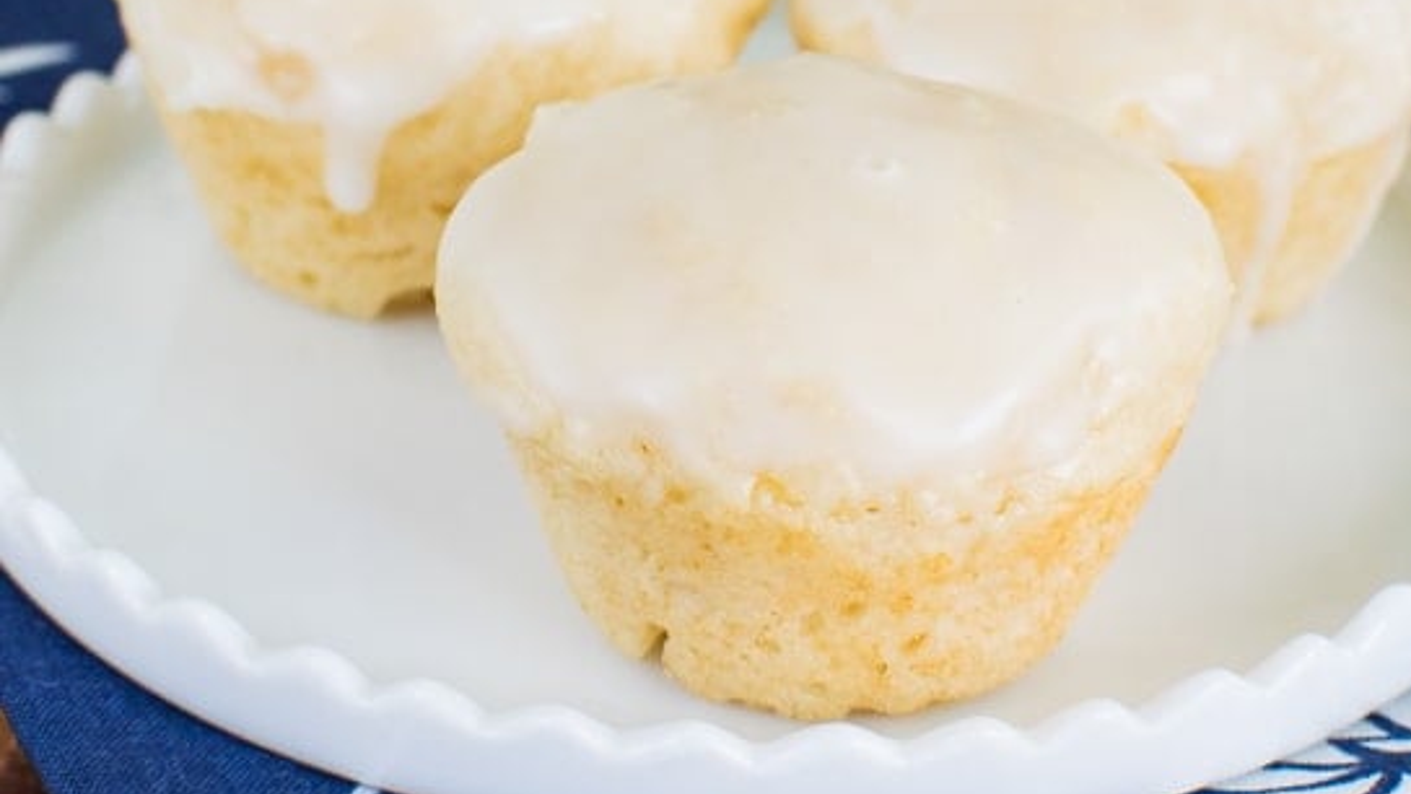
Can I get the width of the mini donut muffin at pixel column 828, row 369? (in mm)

It measures about 55 millimetres.

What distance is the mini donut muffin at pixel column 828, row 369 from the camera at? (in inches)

Maybe 12.6 inches.

